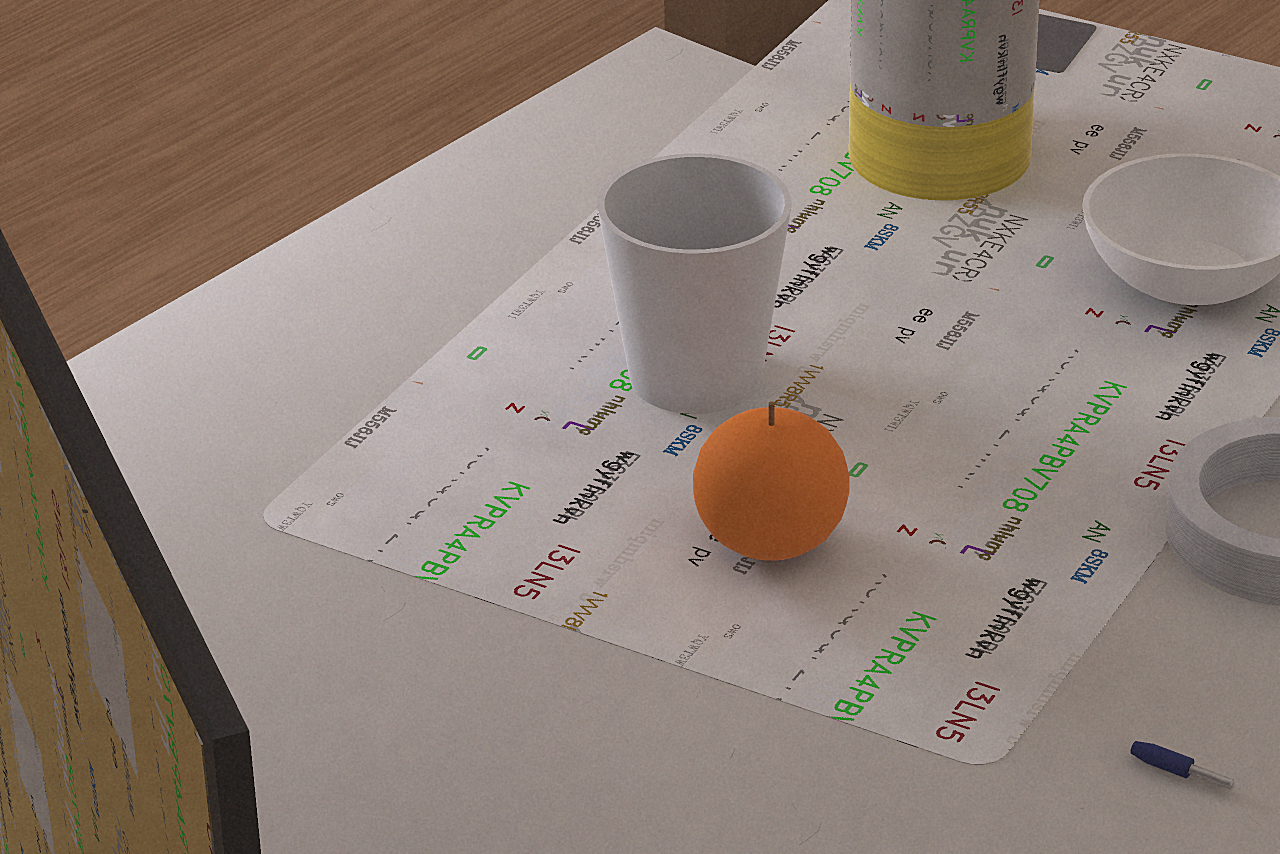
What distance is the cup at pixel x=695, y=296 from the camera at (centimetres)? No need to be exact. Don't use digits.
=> one hundred fifty-five centimetres
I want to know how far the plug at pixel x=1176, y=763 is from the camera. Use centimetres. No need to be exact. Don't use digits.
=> one hundred thirty-eight centimetres
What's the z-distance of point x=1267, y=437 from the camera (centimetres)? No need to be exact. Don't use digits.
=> one hundred fifty-three centimetres
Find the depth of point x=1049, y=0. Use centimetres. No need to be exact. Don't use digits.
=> three hundred eighteen centimetres
